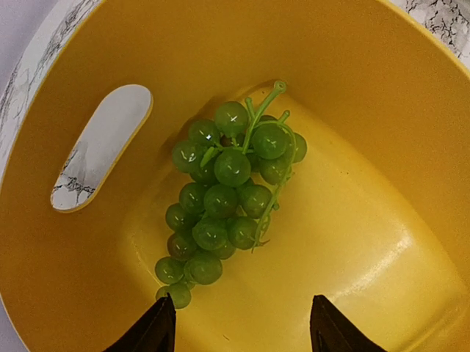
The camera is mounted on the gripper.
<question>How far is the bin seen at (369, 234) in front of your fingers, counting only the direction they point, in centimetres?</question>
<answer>5.8</answer>
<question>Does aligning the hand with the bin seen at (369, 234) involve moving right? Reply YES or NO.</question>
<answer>YES.</answer>
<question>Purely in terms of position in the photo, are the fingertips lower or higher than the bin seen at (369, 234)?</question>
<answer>Lower.</answer>
